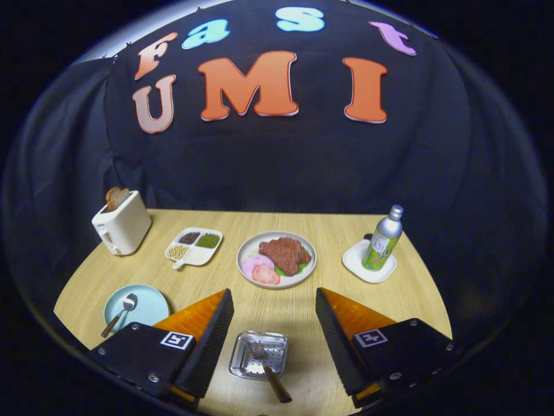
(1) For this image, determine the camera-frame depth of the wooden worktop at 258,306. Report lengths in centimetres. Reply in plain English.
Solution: 35.9 centimeters or so.
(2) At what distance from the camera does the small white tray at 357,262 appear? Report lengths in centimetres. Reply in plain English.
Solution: I'd estimate 47.3 centimeters.
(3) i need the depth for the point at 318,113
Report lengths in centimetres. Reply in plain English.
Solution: 53.8 centimeters.
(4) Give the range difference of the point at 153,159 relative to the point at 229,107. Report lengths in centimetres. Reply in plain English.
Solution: It's 20.2 centimeters deeper.
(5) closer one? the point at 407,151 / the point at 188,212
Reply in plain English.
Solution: Pretty sure it's the point at 407,151.
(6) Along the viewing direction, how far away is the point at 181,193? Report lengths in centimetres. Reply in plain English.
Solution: About 86.1 centimeters from the camera.
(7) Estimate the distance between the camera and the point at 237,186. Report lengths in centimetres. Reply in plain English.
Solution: Roughly 76.8 centimeters.
